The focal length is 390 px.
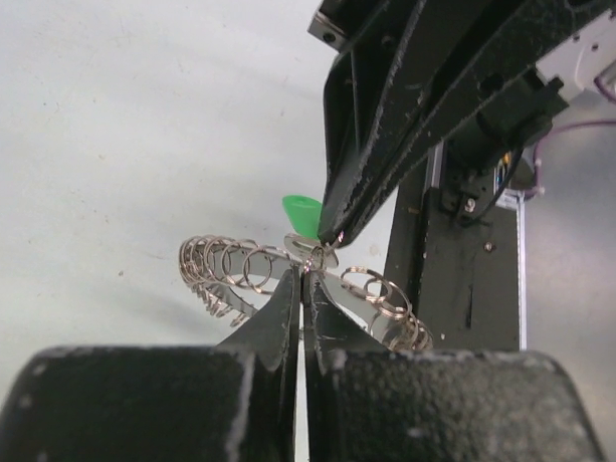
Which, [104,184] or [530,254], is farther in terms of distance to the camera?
[530,254]

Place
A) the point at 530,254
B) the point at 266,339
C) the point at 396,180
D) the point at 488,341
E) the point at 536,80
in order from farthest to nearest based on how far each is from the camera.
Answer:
the point at 530,254, the point at 488,341, the point at 536,80, the point at 396,180, the point at 266,339

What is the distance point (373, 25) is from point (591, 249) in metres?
0.508

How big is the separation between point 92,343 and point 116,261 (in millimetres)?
76

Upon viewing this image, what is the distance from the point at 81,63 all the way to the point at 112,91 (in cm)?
5.5

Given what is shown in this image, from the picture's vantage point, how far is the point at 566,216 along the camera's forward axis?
1.725 feet

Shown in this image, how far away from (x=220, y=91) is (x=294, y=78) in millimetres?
104

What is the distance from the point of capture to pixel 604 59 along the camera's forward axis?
1.167 ft

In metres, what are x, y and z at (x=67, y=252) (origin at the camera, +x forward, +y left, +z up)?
(0.361, 0.223, -0.020)

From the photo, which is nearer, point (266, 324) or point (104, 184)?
point (266, 324)

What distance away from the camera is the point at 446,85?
0.135 meters

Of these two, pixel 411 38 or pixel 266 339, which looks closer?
pixel 266 339

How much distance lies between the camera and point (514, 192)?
1.719ft

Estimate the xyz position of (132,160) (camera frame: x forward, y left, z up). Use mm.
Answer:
(418, 189, 76)

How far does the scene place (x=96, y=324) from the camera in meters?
0.339

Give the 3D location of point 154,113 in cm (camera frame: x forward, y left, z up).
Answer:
(45.1, 17.8, 13.5)

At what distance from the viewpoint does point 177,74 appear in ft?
1.591

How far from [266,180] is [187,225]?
0.338ft

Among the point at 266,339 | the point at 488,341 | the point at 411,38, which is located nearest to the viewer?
the point at 266,339

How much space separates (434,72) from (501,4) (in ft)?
0.087

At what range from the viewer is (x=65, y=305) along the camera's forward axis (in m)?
0.340

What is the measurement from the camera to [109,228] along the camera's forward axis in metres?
0.380

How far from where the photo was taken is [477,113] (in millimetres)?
471
